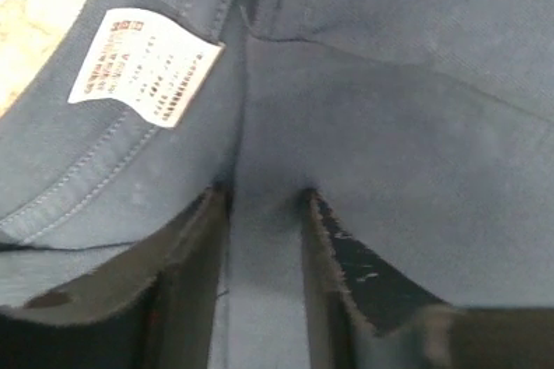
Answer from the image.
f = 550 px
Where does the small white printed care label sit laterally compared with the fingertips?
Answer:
Left by 2.8 cm.
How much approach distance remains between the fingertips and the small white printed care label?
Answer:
1.9 cm.
